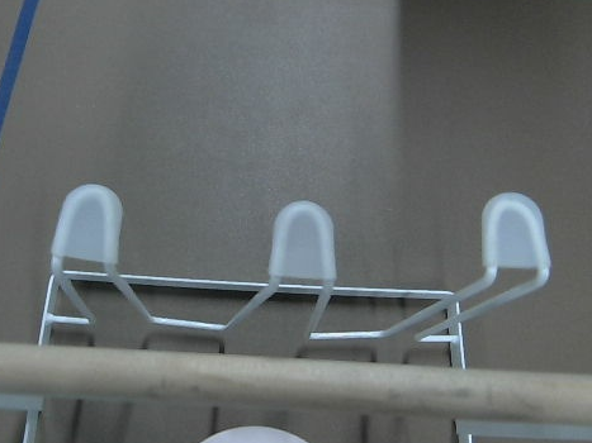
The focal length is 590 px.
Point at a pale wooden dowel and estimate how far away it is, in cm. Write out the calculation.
Position in the image: (55, 371)
Edge pixels: (254, 406), (257, 358)
Apparent size = sqrt((257 - 254)**2 + (406 - 358)**2) = 48 px
Actual size ~ 1.2 cm
Distance from the camera = focal length * actual size / apparent size = 590 * 1.2 / 48 = 14.8 cm
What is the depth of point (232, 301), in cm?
33.8
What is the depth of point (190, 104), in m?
0.379
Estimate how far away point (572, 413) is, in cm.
15.4
